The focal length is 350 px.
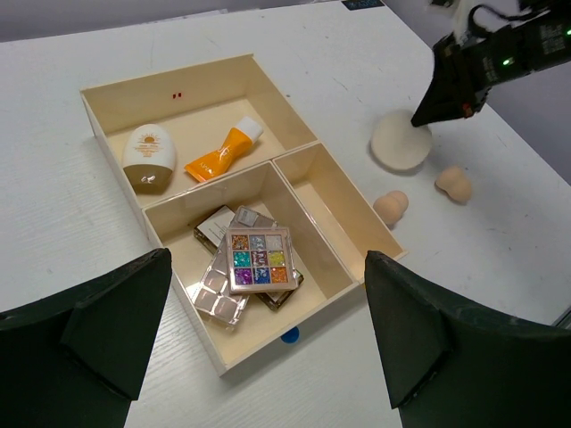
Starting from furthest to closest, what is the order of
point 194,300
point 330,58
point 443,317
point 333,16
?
point 333,16 > point 330,58 > point 194,300 > point 443,317

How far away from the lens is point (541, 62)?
357 mm

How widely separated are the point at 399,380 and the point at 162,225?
313mm

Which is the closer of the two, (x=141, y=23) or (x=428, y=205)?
(x=428, y=205)

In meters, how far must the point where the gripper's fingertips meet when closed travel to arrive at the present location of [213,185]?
0.23

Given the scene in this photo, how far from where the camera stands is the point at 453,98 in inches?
17.57

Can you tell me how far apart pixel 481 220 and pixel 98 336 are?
1.833ft

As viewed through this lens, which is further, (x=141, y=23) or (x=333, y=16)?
(x=333, y=16)

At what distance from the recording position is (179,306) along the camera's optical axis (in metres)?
0.37

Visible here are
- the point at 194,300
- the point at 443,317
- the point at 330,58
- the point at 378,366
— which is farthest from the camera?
the point at 330,58

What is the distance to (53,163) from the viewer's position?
41.0 cm

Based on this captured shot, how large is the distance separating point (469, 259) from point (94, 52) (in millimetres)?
616

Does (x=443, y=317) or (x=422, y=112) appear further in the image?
(x=422, y=112)

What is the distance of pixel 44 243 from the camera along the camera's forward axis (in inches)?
14.35

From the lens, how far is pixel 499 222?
532mm

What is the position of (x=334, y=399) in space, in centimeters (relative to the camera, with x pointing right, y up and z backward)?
(5.7, -18.7, -35.7)

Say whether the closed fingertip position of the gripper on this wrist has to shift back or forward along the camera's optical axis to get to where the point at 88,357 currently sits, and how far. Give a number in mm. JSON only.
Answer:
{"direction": "back", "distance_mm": 62}

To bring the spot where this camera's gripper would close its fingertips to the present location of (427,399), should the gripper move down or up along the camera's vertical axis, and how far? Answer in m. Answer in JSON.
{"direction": "down", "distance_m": 0.028}

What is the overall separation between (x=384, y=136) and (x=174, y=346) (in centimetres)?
40.9

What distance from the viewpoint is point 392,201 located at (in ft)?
1.50

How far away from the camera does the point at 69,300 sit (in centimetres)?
8.8

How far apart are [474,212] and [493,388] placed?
53.7 centimetres

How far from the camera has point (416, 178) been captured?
0.54m

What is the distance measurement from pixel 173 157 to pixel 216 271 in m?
0.16

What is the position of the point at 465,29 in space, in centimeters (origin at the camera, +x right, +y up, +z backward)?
(21.8, 21.9, -40.5)

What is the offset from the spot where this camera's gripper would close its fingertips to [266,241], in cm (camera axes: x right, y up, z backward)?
(-0.8, -0.9, -23.8)

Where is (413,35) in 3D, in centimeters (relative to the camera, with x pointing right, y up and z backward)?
(28.8, 39.0, -74.3)
